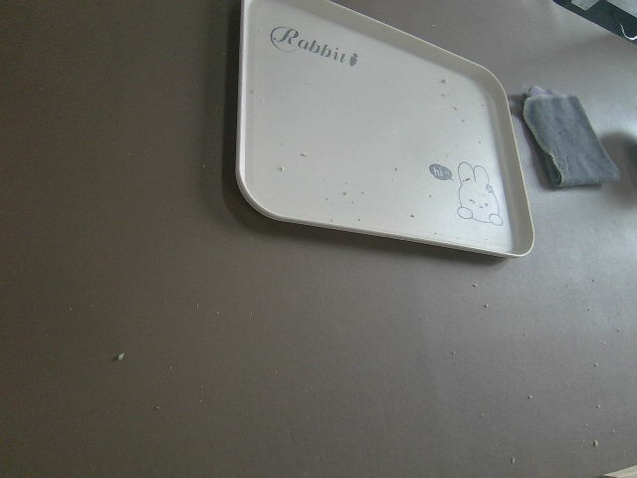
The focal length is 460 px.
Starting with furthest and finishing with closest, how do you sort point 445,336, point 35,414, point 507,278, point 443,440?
point 507,278, point 445,336, point 443,440, point 35,414

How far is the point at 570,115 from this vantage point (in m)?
0.58

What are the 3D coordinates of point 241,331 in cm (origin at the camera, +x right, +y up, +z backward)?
(-5.0, -5.7, -29.8)

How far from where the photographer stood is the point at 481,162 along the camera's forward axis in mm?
471

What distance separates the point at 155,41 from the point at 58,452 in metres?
0.27

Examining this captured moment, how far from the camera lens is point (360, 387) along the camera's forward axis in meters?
0.33

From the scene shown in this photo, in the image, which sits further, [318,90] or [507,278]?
[507,278]

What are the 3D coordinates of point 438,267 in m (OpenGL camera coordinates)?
(0.103, -0.022, -0.399)

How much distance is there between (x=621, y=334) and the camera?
1.636ft

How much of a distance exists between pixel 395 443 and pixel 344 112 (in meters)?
0.27

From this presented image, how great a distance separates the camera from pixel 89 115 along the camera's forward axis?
0.963 feet

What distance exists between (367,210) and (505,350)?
0.574 feet

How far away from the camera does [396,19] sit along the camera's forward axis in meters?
0.48

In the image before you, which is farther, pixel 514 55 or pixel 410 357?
pixel 514 55

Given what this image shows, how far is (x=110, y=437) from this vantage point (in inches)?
9.66

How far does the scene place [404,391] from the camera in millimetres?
343

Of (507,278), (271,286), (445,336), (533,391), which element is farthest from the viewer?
(507,278)

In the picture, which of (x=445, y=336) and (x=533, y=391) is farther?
(x=533, y=391)

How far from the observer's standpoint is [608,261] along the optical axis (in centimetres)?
53.2

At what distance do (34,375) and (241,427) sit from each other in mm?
116

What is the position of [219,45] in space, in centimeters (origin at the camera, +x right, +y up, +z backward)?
(-7.7, 15.3, -36.0)

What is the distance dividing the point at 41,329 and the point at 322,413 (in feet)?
0.58

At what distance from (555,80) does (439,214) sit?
1.093ft
